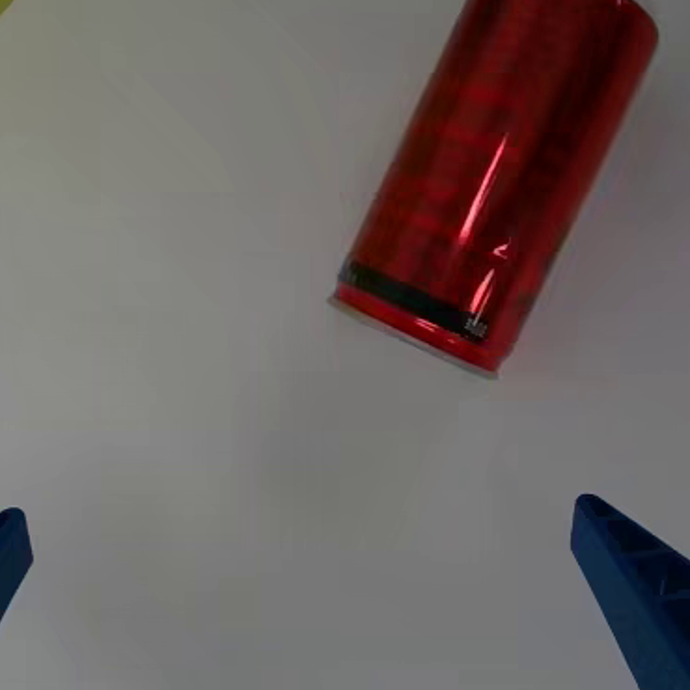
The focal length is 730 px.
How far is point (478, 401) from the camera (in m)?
0.217
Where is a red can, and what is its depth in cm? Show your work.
Location: (532, 84)
Endpoints: (416, 110), (588, 190)
Apparent size = √((588 − 416)² + (190 − 110)²) = 190 px
Real size ≈ 5.0 cm
Depth = focal length × real size ÷ apparent size = 730 × 5.0 ÷ 190 = 19.2 cm
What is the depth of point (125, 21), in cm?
28.8
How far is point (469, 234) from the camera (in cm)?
18.1
